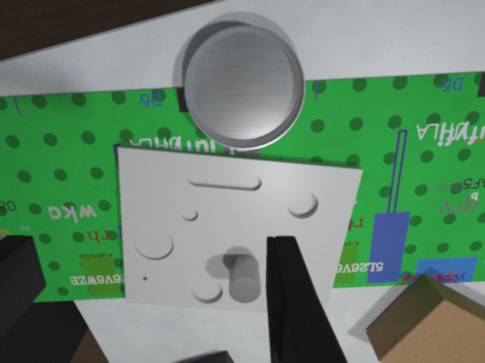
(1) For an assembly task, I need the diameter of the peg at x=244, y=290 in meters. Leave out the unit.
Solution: 0.03
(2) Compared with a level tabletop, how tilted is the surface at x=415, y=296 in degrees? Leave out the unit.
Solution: 90
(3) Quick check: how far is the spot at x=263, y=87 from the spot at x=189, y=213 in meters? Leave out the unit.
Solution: 0.14
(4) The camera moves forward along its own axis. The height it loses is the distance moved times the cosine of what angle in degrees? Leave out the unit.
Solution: 23
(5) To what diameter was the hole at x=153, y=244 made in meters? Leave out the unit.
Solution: 0.04
